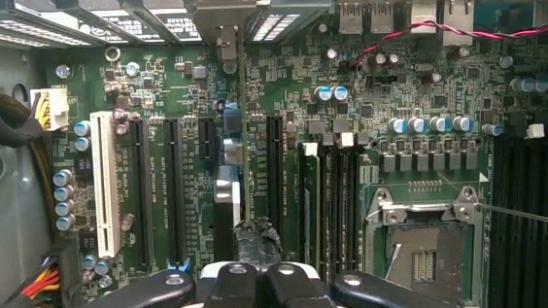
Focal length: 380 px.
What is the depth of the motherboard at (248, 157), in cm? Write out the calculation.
Actual span ≈ 27.5 cm
Edge pixels: (53, 150), (493, 166)
Apparent span = sqrt((493 - 53)^2 + (166 - 150)^2) = 440 px
Depth = focal length * actual span / apparent span = 380 * 27.5 / 440 = 23.8 cm
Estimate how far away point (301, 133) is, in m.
0.236
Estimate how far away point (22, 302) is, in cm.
18.8
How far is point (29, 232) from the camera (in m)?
0.218
